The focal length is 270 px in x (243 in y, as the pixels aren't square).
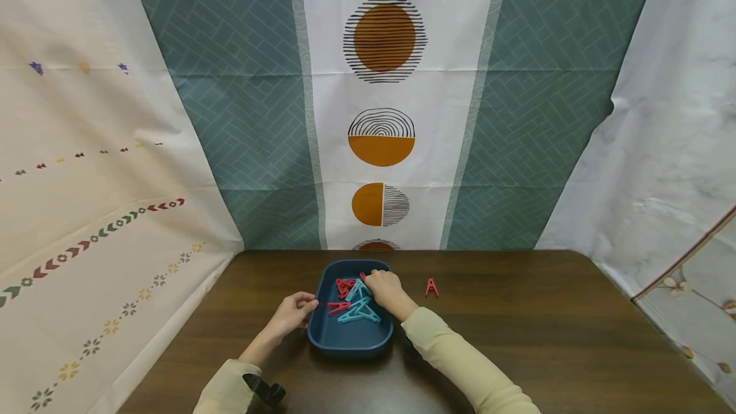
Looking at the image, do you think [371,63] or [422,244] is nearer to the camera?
[371,63]

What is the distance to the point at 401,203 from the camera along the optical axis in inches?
27.49

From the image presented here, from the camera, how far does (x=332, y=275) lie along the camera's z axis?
0.672 meters

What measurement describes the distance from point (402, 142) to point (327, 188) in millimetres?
233

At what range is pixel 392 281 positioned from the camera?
554 mm

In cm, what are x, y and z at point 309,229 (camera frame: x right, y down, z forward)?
(-17.9, 6.9, 77.6)

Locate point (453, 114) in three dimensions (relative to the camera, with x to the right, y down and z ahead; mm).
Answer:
(171, -216, 564)

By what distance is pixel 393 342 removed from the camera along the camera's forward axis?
1.818 ft

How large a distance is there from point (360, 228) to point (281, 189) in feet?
0.790

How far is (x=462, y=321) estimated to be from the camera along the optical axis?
57.7cm

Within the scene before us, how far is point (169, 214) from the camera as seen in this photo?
1.974ft

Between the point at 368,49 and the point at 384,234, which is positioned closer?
the point at 368,49

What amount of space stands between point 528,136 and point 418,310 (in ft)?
1.544

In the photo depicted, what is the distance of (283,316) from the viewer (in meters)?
0.491

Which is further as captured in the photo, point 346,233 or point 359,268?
point 346,233

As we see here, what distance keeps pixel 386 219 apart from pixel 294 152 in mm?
300

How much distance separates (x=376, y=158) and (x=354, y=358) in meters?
0.468

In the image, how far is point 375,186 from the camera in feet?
2.202

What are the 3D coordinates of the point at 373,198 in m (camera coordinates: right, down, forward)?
(0.003, -0.025, 0.690)

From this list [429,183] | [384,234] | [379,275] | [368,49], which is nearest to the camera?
[368,49]

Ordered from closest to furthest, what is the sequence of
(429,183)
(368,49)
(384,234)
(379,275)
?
1. (368,49)
2. (379,275)
3. (429,183)
4. (384,234)

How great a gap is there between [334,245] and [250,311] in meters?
0.281

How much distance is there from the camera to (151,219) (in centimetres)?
58.0
